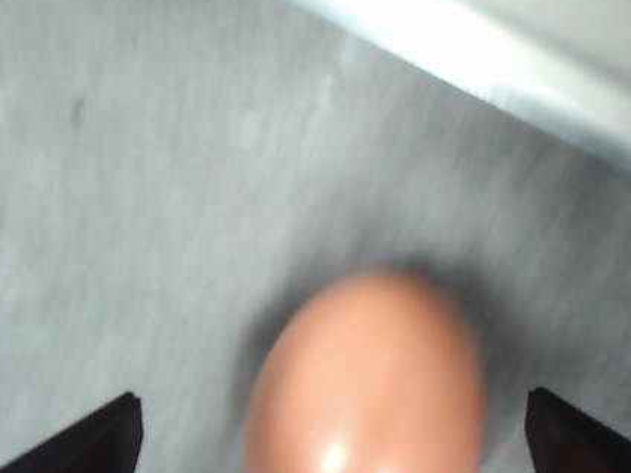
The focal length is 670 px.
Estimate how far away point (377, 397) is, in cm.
11.3
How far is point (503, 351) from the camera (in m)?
0.15
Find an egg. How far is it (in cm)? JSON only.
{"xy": [366, 417], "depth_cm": 11.2}
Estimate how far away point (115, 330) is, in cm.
15.5
